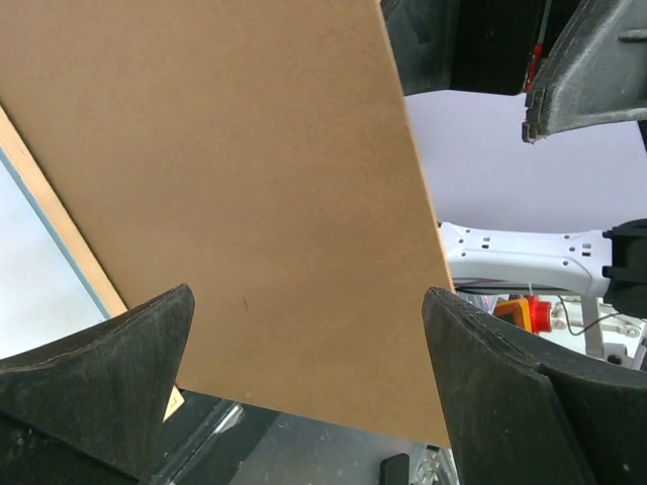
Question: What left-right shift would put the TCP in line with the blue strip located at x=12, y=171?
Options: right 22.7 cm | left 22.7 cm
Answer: left 22.7 cm

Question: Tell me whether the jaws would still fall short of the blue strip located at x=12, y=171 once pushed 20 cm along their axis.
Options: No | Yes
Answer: No

